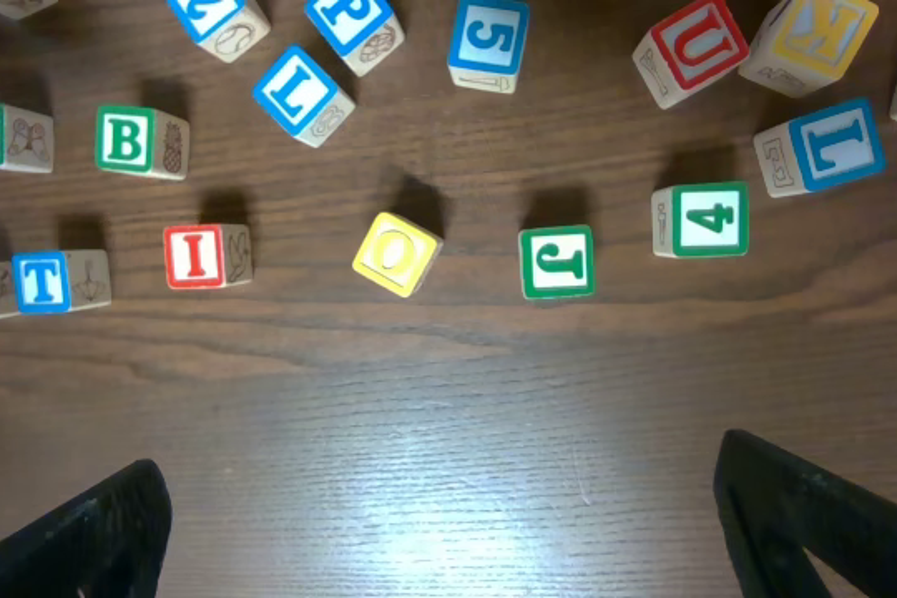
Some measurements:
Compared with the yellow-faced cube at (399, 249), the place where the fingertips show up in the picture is lower.
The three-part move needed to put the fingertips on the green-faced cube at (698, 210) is 11 cm right, 1 cm up and 15 cm forward.
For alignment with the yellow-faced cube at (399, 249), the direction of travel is left.
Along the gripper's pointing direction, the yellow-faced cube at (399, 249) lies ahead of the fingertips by 16 cm.
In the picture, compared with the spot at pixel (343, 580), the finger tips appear higher.
